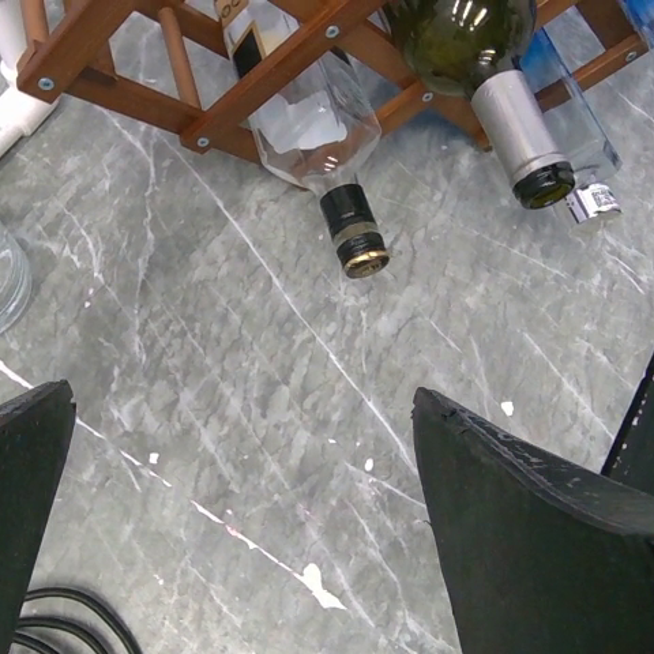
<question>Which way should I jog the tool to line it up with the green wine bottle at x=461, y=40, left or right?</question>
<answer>Right</answer>
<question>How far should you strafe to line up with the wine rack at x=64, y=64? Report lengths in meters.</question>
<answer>Left 0.096 meters</answer>
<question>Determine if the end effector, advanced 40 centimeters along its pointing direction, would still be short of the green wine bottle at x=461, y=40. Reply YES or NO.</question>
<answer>NO</answer>
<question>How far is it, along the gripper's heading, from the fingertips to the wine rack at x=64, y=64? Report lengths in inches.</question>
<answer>8.1 inches</answer>
